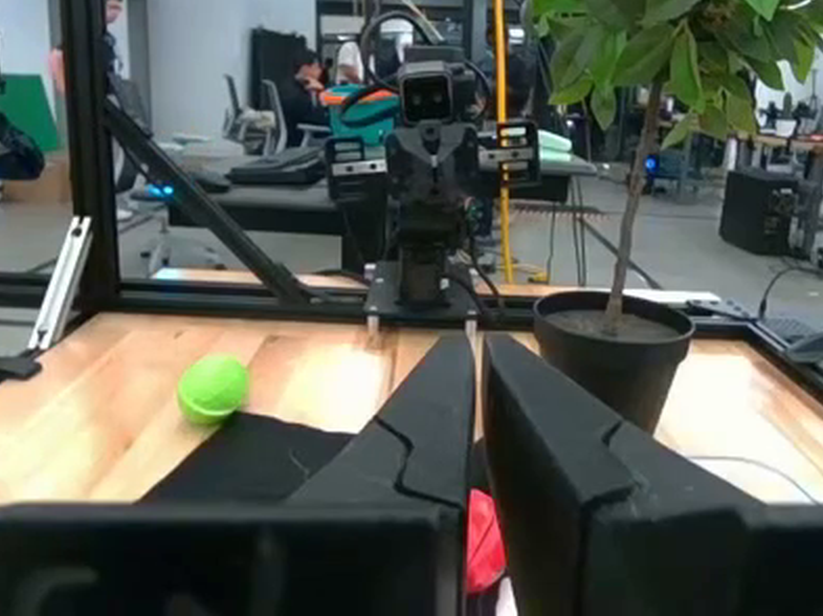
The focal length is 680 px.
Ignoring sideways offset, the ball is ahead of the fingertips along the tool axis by 0.348 m.
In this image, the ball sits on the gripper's left.
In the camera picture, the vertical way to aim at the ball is down.
